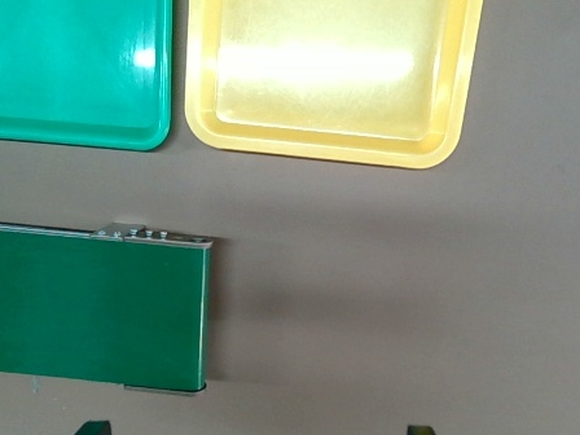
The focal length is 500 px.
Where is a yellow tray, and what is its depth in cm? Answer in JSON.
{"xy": [333, 48], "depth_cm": 48.9}
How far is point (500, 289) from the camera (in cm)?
54.1
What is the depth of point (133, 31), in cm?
49.2
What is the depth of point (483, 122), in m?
0.499
